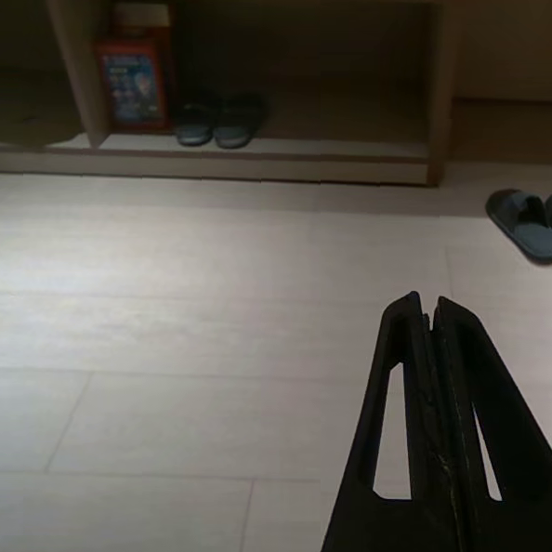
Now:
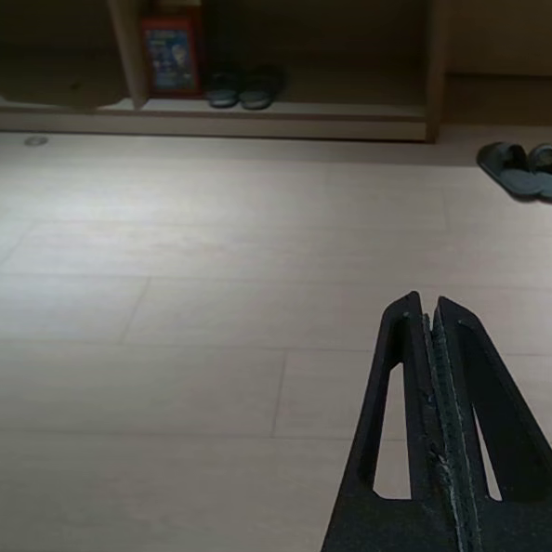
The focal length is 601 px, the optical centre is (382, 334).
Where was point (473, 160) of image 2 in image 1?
[482, 209]
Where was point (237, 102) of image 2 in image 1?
[210, 139]
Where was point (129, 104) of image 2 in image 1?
[85, 141]
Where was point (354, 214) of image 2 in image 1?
[342, 282]
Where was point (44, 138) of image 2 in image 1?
out of view
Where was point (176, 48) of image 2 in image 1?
[139, 77]
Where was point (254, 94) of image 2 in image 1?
[230, 130]
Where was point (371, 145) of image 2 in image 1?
[364, 189]
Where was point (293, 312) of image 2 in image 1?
[263, 423]
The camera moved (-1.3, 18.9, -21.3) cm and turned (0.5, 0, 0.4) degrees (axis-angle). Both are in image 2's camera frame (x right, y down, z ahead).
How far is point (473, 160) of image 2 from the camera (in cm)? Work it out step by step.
In image 1: (482, 209)
Lens distortion: small
Without the rotation = (482, 209) rotated by (-0.5, 0, -0.4) degrees = (481, 214)
Parallax in y = 214 - 160 = 54 px
Pixels from centre = 214 - 334 = -120 px
Depth = (focal length * move down - pixels from centre * move ahead) / parallax = (601 * 18.9 - (-120) * (-21.3)) / 54 = (11358.9 - 2556) / 54 = 8802.9 / 54 = 163.0 cm
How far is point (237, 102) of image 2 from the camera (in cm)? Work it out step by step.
In image 1: (210, 139)
Lens distortion: small
Without the rotation = (210, 139) rotated by (-0.5, 0, -0.4) degrees = (209, 146)
Parallax in y = 146 - 102 = 44 px
Pixels from centre = 146 - 334 = -188 px
Depth = (focal length * move down - pixels from centre * move ahead) / parallax = (601 * 18.9 - (-188) * (-21.3)) / 44 = (11358.9 - 4004.4) / 44 = 7354.5 / 44 = 167.1 cm
